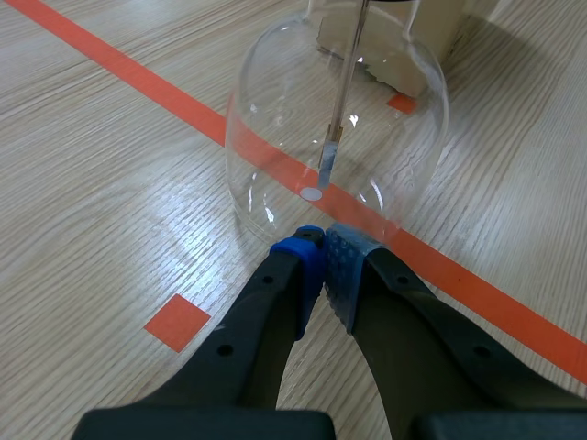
How much more distant from the viewpoint is the spot at pixel (164,21) than the flask @ (275,111), in cm? 4.8
Need the closer of the spot at pixel (531,152) and the foil leaf @ (329,158) to the camera. foil leaf @ (329,158)
Can you see whether the spot at pixel (522,127) or the spot at pixel (373,221) is farther from the camera? spot at pixel (522,127)
Which has more distance from the camera: the spot at pixel (293,37) or the spot at pixel (75,263)? spot at pixel (293,37)
Distance of the spot at pixel (393,192) from the lens, in cm? 21.0
